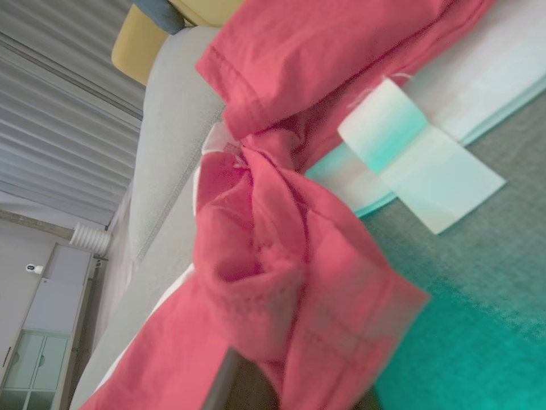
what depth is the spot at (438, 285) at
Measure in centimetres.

About 8.1 cm.

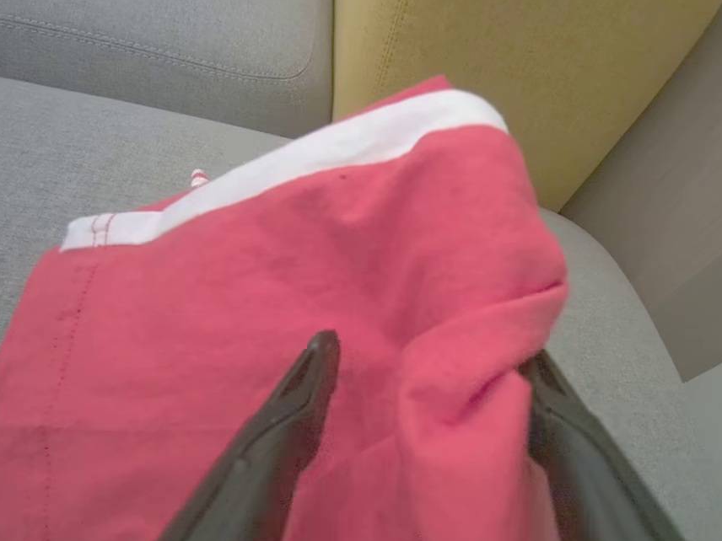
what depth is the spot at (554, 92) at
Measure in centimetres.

About 39.9 cm.

